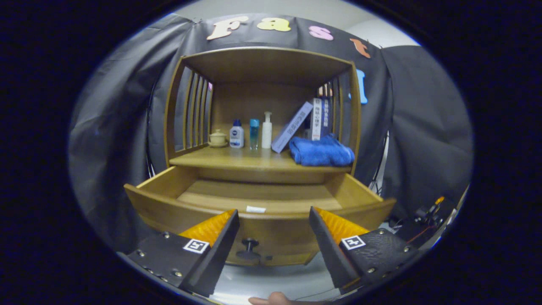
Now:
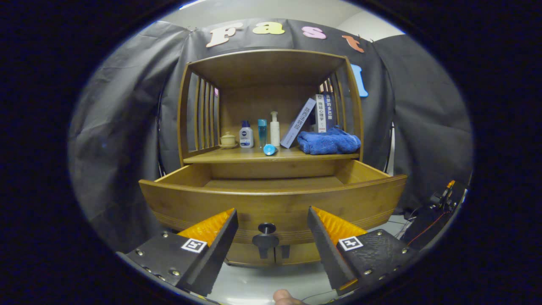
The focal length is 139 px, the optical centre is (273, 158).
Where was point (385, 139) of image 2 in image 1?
[378, 148]
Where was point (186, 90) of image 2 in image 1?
[177, 85]
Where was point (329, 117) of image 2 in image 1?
[325, 124]
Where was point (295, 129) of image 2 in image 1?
[288, 134]
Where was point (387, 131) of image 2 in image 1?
[381, 140]
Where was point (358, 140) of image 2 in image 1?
[352, 154]
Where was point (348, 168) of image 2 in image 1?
[338, 180]
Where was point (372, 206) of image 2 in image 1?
hidden
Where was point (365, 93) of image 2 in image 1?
[365, 100]
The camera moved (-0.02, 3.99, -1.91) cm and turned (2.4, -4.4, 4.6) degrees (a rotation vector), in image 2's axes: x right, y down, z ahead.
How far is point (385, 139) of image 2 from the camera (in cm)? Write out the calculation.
Match in image 1: (378, 148)
Lens distortion: too large to triangulate
Estimated depth ≈ 75.8 cm
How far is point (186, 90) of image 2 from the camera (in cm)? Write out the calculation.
Match in image 1: (177, 85)
Lens distortion: too large to triangulate
Estimated depth ≈ 33.4 cm
